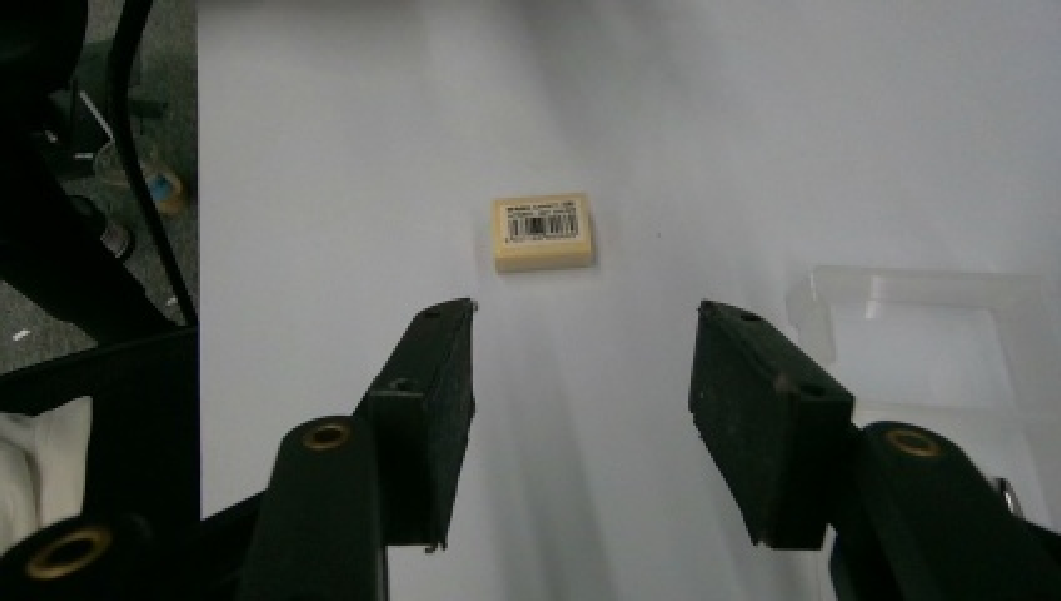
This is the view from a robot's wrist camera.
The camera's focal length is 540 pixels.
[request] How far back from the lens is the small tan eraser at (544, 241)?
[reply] 7.0 inches
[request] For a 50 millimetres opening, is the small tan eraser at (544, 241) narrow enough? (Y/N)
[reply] Y
